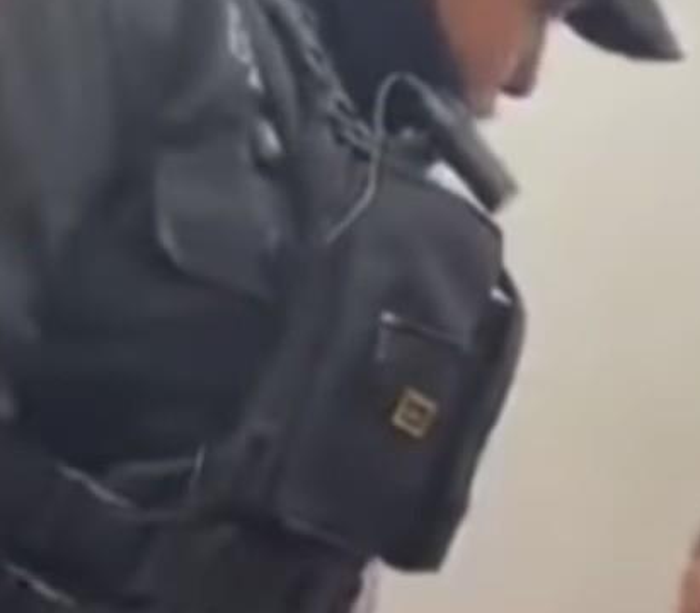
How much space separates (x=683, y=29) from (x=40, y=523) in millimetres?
785

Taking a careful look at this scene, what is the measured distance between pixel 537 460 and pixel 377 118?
58 cm

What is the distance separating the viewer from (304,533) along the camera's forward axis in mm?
1000

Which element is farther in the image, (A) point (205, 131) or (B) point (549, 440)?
(B) point (549, 440)

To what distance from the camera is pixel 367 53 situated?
42.0 inches

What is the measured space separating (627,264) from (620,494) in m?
0.12

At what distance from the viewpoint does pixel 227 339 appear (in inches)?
37.9

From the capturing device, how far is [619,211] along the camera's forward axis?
163cm

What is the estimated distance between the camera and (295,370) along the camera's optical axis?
0.99 m

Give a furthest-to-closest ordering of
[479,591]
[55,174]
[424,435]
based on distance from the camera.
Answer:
1. [479,591]
2. [424,435]
3. [55,174]

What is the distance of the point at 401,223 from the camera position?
3.32ft

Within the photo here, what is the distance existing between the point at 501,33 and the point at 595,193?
1.70 feet

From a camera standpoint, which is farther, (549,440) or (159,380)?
(549,440)

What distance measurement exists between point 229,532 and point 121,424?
5 cm

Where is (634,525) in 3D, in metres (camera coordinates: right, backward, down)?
(0.15, -1.63, 0.12)

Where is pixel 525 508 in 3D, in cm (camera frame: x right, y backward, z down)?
(9, -160, 11)

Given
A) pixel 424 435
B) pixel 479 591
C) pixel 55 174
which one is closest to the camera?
pixel 55 174

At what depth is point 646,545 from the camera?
64.2 inches

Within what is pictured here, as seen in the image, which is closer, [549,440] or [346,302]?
[346,302]

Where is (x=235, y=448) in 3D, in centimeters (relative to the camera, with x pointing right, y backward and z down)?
(-4, -98, 5)

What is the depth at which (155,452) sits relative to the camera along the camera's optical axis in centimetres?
96

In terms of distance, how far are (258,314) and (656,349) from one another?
70 cm

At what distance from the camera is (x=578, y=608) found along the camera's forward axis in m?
1.62
